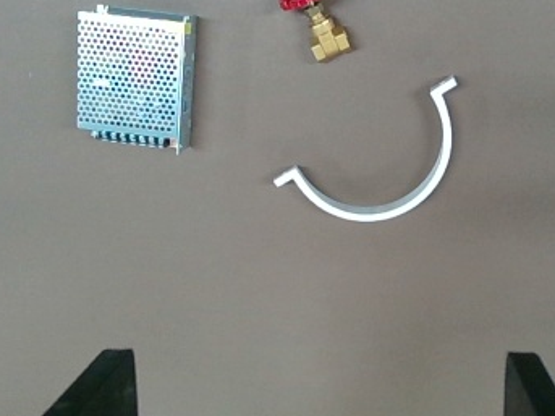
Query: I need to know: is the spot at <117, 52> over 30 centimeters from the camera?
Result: Yes
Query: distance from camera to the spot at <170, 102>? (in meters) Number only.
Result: 0.599
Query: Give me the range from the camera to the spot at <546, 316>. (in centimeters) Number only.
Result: 63.3
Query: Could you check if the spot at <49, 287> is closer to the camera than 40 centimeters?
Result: No
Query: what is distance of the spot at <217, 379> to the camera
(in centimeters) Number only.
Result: 71.9
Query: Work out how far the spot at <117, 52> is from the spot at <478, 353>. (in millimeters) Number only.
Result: 472
